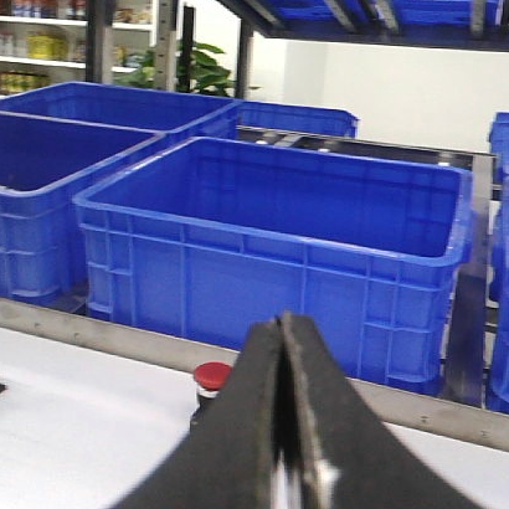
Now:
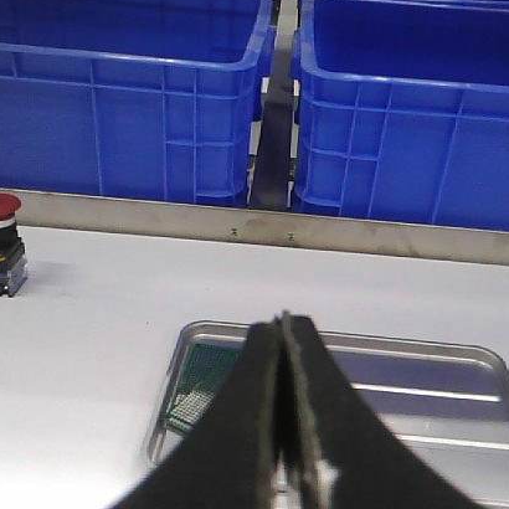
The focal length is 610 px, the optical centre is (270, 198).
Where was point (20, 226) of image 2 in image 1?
hidden
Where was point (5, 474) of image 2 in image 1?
out of view
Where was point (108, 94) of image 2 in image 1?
[317, 275]
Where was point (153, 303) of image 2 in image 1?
hidden
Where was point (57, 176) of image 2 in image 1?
hidden
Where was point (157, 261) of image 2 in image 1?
hidden
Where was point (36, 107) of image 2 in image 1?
[254, 279]
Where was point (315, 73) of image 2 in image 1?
out of view
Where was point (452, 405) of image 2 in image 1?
out of view
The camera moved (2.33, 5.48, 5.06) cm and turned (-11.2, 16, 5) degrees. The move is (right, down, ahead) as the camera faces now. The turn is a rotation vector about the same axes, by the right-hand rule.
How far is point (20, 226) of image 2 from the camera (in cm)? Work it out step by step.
Match in image 1: hidden, so can't triangulate
Estimated depth ≈ 61.6 cm
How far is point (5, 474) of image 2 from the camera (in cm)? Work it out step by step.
Match in image 1: out of view, so can't triangulate
Estimated depth ≈ 33.6 cm
